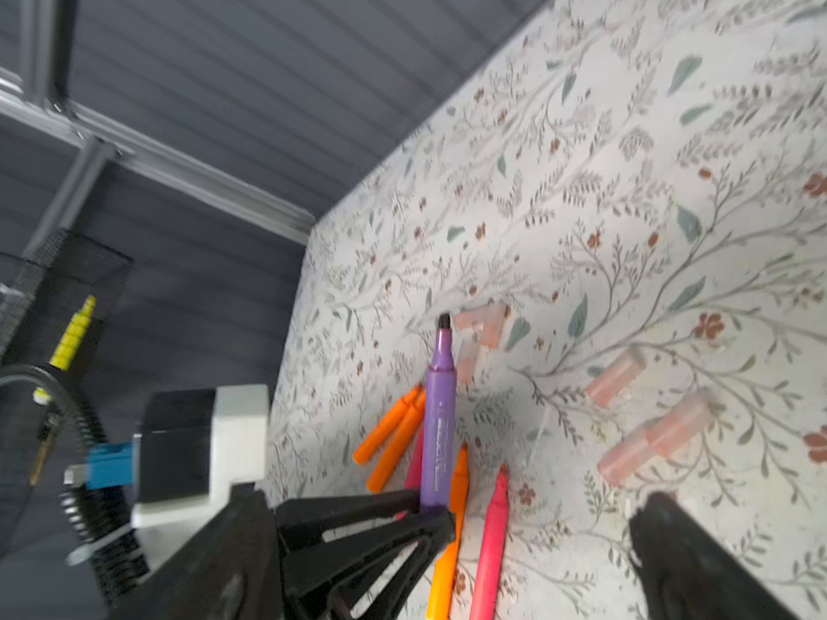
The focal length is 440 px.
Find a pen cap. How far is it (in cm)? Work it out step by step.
Pixel: (687, 418)
Edge pixels: (653, 449), (709, 399)
Size in pixels = √((709 − 653)² + (449 − 399)²) = 75 px
True size ≈ 3.9 cm
Distance from the camera = focal length × true size / size in pixels = 440 × 3.9 / 75 = 22.9 cm
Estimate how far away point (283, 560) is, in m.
0.192
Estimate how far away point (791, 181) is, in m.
0.246
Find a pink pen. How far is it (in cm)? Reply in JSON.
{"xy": [495, 516], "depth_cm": 31.1}
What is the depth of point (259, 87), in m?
0.674
